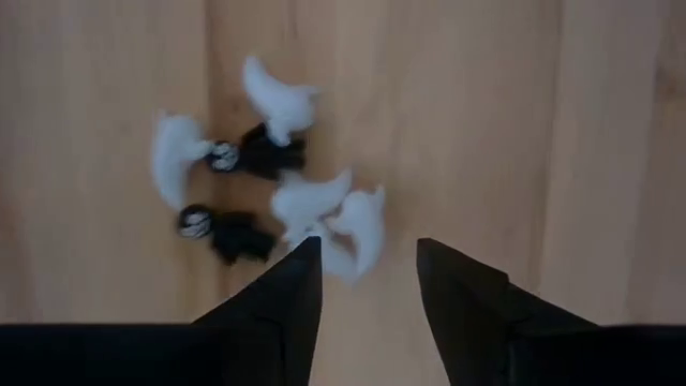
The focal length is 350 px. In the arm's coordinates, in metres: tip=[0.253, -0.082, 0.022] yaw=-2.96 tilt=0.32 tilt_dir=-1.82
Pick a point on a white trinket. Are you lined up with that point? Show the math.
White trinket: at (359, 224)
Where the gripper would land: (363, 241)
Error right in the image ≈ -0.001 m
Error up in the image ≈ 0.006 m
Image right, in the arm's axes = (cos(yaw), sin(yaw)) = (cos(-2.96), sin(-2.96)) = (-0.984, -0.181)
Image up, in the arm's axes = (-sin(yaw), cos(yaw)) = (0.181, -0.984)
Move = error right × image right + error up × image up = -0.001 × (-0.984, -0.181) + 0.006 × (0.181, -0.984) = (0.002, -0.006) m
New position = tip + move = (0.253, -0.082) + (0.002, -0.006) = (0.255, -0.088) m
Distance to move = √(0.002² + (-0.006)²) = 0.006 m
Lined up (within 0.02 m)? 0.006 < 0.02, so yes
